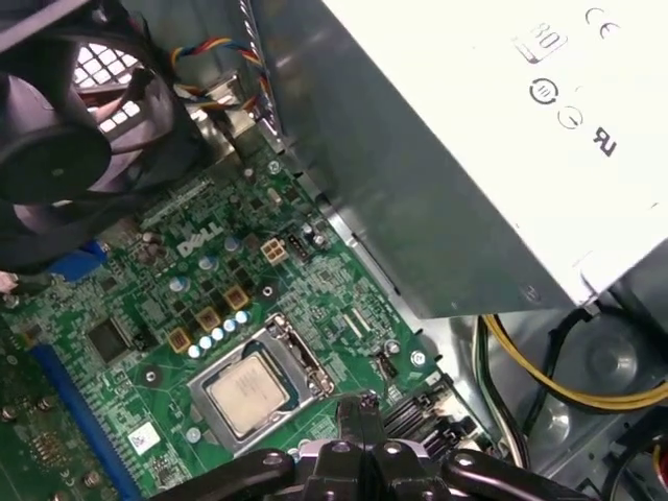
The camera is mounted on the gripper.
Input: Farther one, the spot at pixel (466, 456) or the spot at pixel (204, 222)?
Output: the spot at pixel (204, 222)
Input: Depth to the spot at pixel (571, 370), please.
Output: 0.231 meters
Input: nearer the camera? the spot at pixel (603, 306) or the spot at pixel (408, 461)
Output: the spot at pixel (408, 461)
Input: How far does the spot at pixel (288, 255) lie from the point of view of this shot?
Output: 0.229 meters
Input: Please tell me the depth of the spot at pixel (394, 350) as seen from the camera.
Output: 0.216 meters
